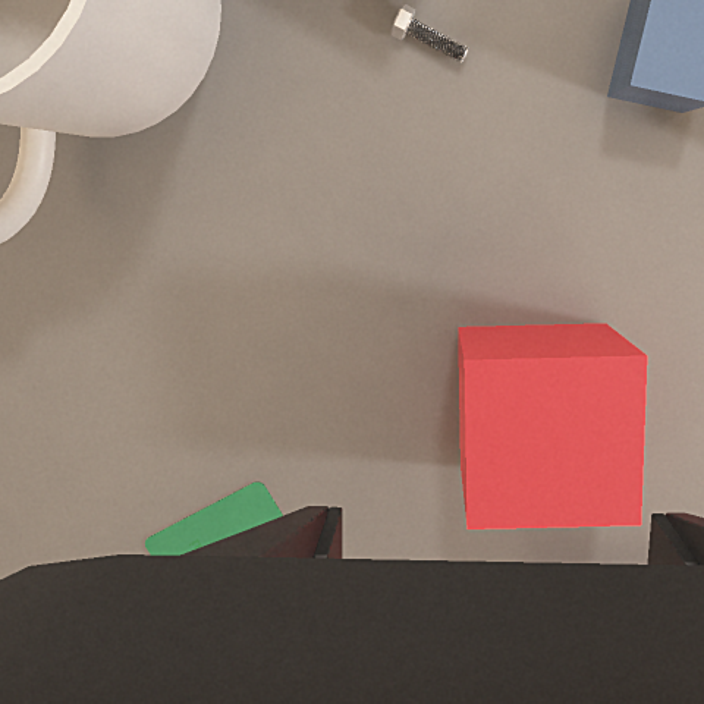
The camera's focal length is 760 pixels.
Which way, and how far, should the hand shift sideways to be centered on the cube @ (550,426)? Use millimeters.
right 26 mm

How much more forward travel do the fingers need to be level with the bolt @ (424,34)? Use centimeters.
16.1 cm

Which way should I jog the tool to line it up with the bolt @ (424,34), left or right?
left

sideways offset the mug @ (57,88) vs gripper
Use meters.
left 0.102 m

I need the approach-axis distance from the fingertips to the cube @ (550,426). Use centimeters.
11.3 cm

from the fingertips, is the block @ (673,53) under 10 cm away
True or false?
false

